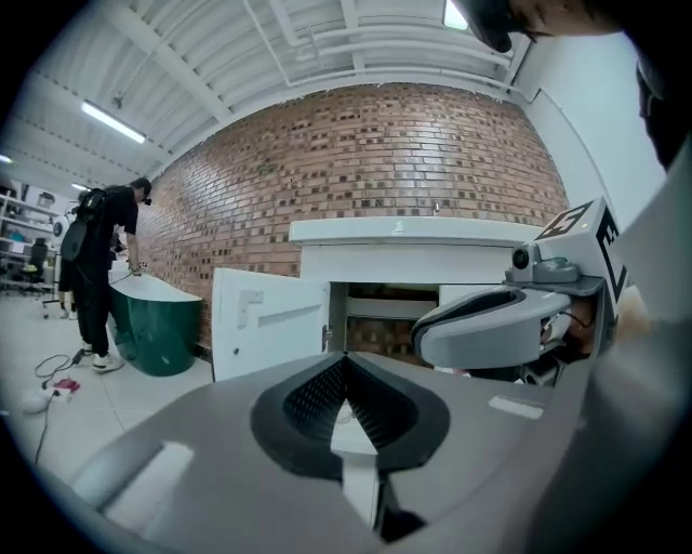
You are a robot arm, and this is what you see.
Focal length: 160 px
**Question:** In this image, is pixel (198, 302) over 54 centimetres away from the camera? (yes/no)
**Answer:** yes

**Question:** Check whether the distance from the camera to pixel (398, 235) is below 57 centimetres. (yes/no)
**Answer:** yes

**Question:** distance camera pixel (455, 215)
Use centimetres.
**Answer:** Looks like 79.5 centimetres.

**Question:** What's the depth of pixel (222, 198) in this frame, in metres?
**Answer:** Roughly 1.111 metres from the viewpoint.

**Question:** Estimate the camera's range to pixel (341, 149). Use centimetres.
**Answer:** Estimated at 95.2 centimetres.

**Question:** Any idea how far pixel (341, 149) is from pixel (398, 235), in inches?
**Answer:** They're about 39.4 inches apart.

